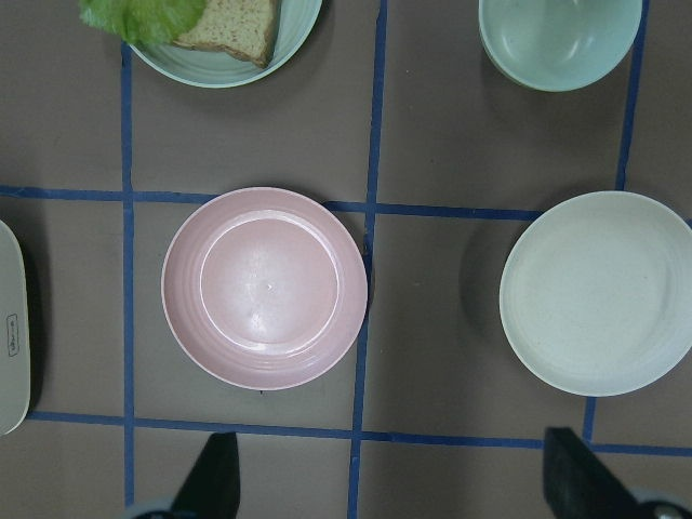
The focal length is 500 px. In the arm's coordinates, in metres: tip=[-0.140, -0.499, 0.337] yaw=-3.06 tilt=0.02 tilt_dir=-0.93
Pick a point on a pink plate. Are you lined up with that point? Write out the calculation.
Pink plate: pixel (263, 288)
Spot straight below the gripper: (367, 286)
Offset right in the image ≈ -0.107 m
Offset up in the image ≈ -0.003 m
Image right, in the arm's axes = (cos(yaw), sin(yaw)) = (cos(-3.06), sin(-3.06)) = (-0.997, -0.082)
Image up, in the arm's axes = (-sin(yaw), cos(yaw)) = (0.082, -0.997)
Move = offset right · image right + offset up · image up = -0.107 · (-0.997, -0.082) + (-0.003) · (0.082, -0.997) = (0.106, 0.012) m
New position = tip + move = (-0.140, -0.499) + (0.106, 0.012) = (-0.034, -0.487) m
Distance to move = √(0.106² + 0.012²) = 0.107 m
Lined up (within 0.02 m)? 0.107 ≥ 0.02, so no
